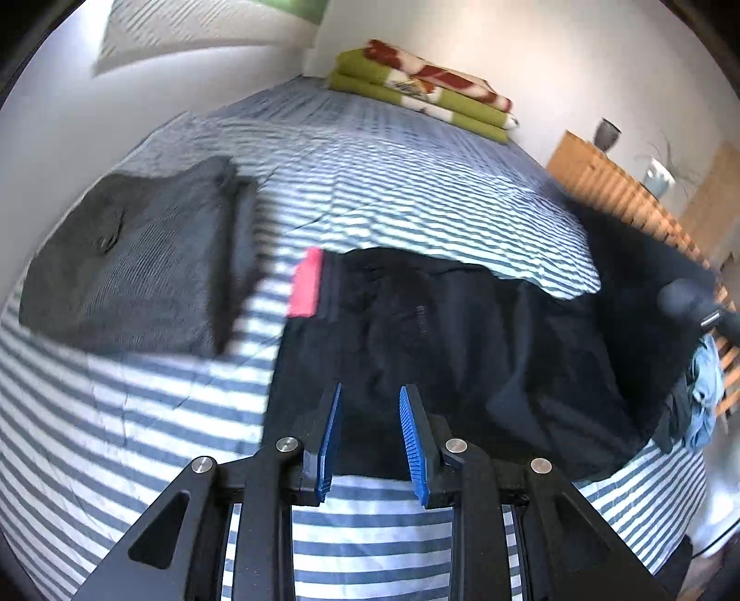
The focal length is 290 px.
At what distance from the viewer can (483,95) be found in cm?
94.6

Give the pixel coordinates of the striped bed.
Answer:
(139, 416)

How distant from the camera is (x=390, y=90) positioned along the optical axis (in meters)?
0.955

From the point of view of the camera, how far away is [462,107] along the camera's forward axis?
996 mm

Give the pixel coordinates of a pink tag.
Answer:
(306, 282)

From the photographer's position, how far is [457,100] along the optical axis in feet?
3.202

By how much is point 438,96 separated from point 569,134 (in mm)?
773

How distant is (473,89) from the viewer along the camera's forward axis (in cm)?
93.0

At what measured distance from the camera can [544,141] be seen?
1230mm

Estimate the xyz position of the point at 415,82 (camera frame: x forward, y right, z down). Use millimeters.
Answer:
(937, 205, -1006)

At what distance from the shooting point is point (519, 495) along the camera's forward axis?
56 mm

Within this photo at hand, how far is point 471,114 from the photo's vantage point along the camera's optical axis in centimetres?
101.7

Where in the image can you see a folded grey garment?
[130,259]

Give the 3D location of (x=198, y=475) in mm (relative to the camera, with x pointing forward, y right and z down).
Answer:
(57, -45, 43)
